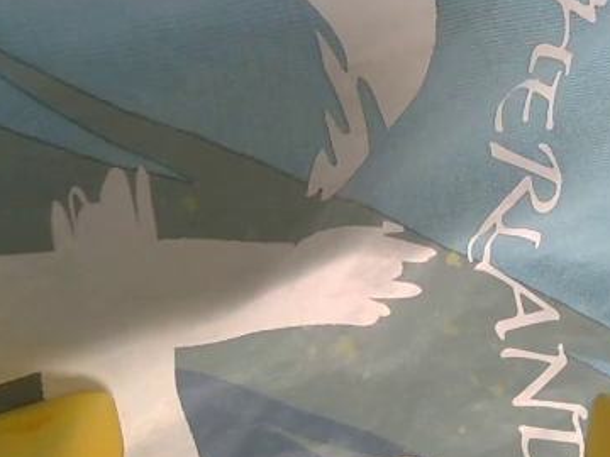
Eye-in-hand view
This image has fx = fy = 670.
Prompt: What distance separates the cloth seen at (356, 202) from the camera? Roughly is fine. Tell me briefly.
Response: Close to 10 centimetres.

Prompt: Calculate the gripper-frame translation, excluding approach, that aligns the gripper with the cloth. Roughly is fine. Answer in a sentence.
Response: Slide 0 centimetres right and 3 centimetres up.

